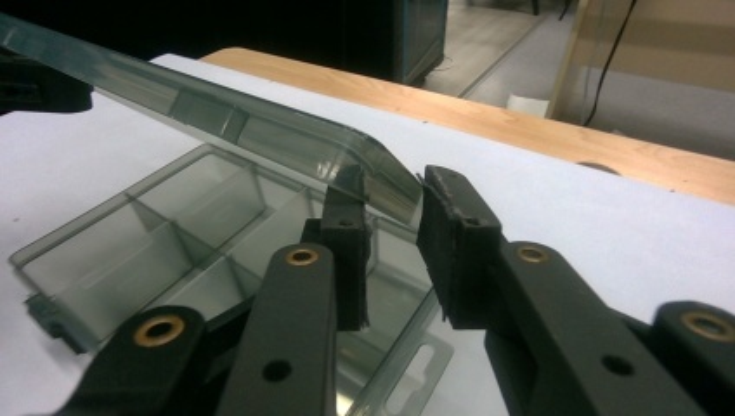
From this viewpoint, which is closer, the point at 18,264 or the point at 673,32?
the point at 18,264

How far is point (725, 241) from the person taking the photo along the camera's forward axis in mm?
236

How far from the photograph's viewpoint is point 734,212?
10.03 inches

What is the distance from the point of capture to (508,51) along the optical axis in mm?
2299

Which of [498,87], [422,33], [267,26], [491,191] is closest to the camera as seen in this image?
[491,191]

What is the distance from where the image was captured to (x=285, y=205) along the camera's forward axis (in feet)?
0.71

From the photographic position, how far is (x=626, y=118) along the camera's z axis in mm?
1671

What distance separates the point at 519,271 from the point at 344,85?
1.466 ft

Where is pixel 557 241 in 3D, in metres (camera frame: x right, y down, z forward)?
(0.123, 0.022, 0.243)

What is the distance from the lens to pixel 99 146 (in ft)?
1.16

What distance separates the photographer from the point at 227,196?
0.24 metres

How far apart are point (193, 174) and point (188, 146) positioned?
9.6 centimetres

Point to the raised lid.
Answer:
(215, 108)

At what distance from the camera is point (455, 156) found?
0.32 metres

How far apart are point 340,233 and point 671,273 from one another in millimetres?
235

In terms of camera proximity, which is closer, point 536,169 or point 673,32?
point 536,169

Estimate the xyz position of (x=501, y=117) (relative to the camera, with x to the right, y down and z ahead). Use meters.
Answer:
(0.145, -0.097, 0.404)

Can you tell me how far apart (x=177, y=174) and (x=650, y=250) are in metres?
0.31
